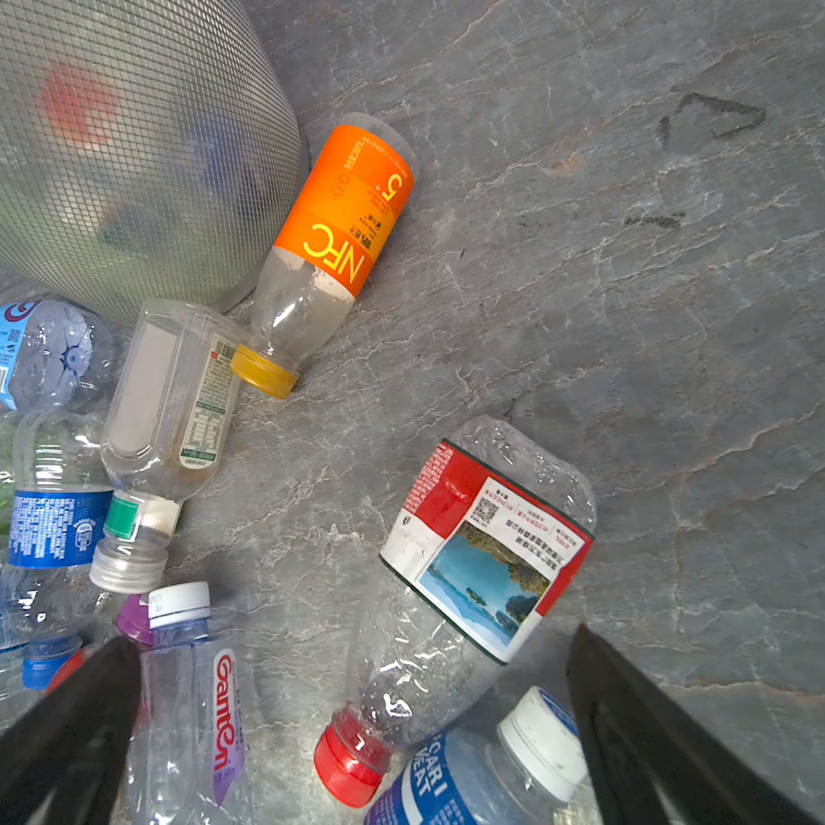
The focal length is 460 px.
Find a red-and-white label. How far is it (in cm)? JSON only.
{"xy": [491, 554], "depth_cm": 20.2}
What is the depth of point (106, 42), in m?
0.194
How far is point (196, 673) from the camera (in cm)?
23.4
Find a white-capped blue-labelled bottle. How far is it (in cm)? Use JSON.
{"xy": [513, 780], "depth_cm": 18.0}
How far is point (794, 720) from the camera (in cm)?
18.7
